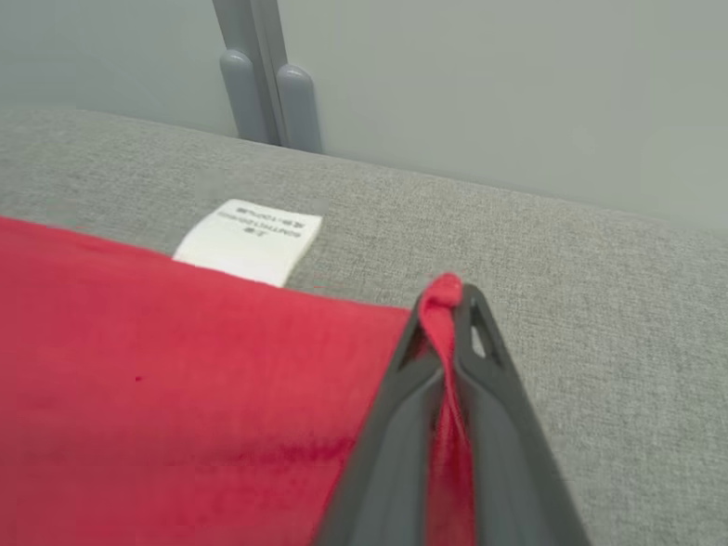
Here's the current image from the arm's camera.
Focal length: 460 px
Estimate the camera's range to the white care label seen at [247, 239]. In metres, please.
0.196
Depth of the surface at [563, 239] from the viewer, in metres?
0.203
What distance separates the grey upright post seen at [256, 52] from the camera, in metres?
0.525
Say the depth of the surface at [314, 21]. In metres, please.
0.464
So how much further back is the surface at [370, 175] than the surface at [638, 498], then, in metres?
0.102
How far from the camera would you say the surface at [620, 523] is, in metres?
0.126
